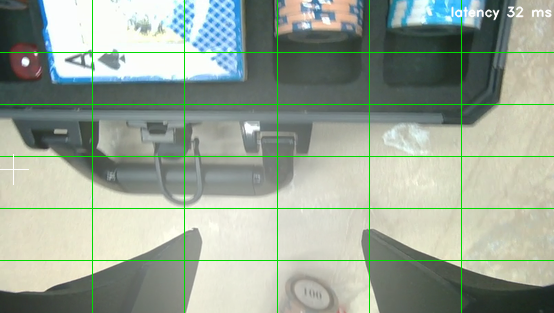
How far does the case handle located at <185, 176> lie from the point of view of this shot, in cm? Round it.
19
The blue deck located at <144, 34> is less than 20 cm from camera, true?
yes
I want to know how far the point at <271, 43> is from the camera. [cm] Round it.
14
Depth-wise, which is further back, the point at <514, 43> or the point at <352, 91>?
point at <514, 43>
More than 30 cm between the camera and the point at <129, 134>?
no
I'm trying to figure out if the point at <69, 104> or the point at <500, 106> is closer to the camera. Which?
point at <69, 104>
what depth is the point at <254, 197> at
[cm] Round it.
22
